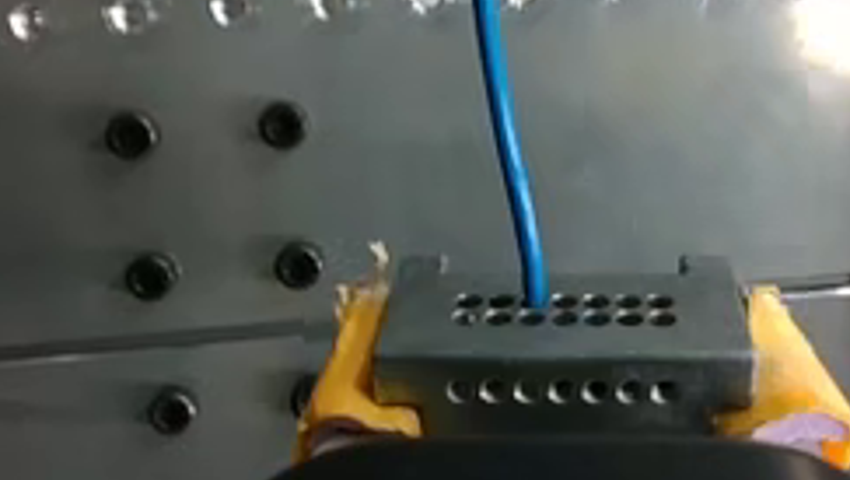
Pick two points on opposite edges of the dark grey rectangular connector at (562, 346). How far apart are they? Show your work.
True size: about 3.9 cm
Edge pixels: (379, 346), (750, 346)
Size in pixels = 750 - 379 = 371 px
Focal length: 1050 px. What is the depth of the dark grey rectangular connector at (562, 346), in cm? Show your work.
Depth = focal length * true size / size in pixels = 1050 * 3.9 / 371 = 11.0 cm
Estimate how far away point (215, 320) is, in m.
0.23
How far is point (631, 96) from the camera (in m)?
0.22
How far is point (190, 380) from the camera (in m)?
0.23
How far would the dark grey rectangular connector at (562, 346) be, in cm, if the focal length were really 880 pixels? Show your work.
Depth = focal length * true size / size in pixels = 880 * 3.9 / 371 = 9.3 cm
